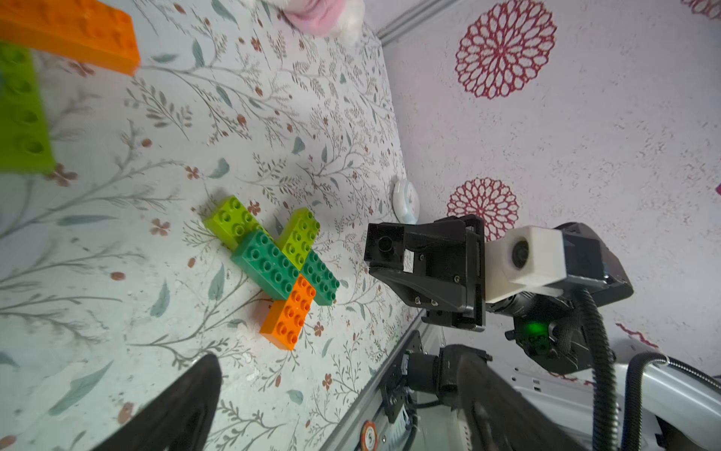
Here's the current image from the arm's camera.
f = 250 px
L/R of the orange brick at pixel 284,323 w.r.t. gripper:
left
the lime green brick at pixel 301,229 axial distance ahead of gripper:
18.9cm
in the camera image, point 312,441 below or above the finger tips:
below
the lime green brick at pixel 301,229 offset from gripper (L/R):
left by 4.7cm
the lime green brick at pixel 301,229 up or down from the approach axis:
down
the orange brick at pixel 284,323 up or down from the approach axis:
down
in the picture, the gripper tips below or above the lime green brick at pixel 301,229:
below
